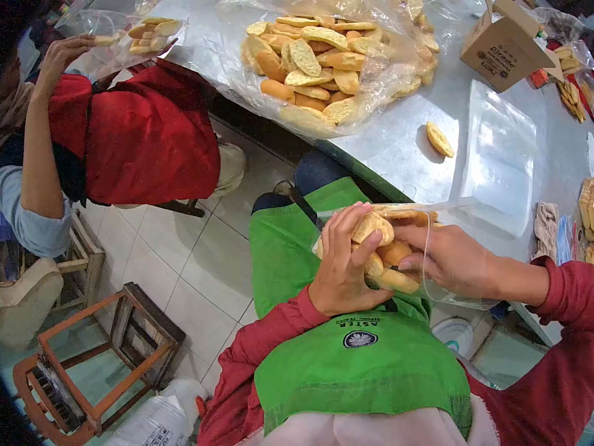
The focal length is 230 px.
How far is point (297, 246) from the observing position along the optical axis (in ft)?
1.616

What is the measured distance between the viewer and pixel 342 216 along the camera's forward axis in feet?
0.875

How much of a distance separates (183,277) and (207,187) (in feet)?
2.361

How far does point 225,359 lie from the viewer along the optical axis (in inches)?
12.24

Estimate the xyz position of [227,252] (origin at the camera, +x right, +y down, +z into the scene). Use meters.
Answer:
(-0.348, 0.143, 1.098)

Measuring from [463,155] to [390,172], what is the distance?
16.5 centimetres

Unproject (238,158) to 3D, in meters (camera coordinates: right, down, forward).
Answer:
(-0.172, -0.184, 0.629)

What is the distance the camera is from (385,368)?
15.3cm

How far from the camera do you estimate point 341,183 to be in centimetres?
42.6

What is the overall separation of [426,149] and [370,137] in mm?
109

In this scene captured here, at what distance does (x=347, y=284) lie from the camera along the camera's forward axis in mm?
252

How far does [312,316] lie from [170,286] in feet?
3.751

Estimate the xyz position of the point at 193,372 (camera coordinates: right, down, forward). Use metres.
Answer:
(-0.683, 0.935, 1.116)

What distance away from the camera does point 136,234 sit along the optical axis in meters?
1.145

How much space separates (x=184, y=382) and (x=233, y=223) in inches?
37.76

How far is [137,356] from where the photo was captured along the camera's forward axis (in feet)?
3.956

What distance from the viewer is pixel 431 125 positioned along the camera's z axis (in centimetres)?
33.8

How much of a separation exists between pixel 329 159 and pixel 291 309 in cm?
28.3
